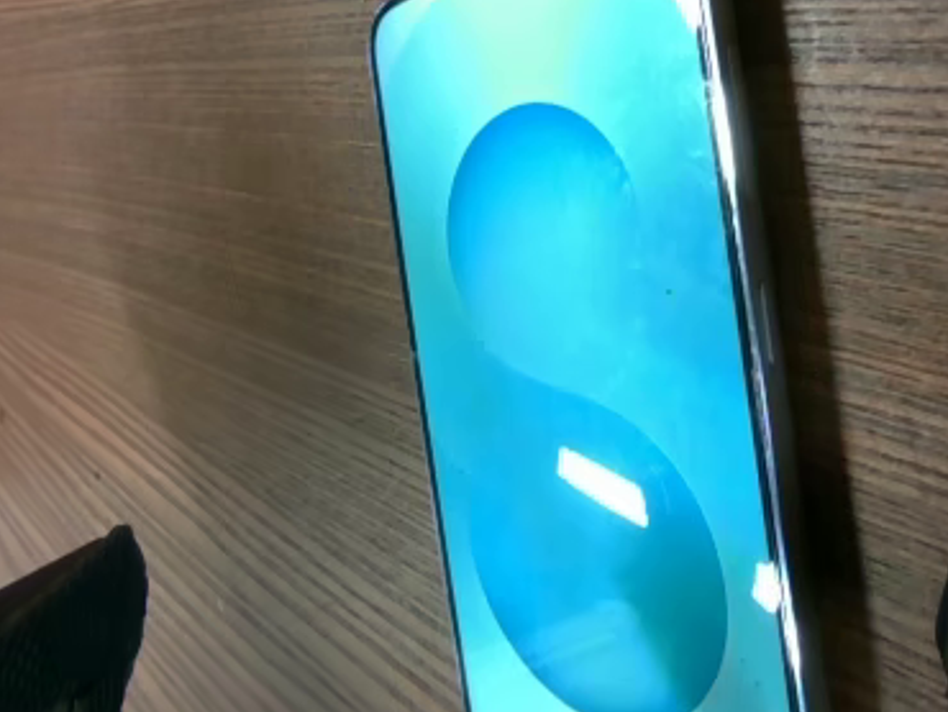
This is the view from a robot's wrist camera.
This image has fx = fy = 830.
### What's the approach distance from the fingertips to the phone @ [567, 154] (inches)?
1.7

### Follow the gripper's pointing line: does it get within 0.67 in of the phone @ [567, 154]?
No

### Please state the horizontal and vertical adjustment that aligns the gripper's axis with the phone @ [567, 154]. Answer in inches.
right by 0.1; up by 1.5

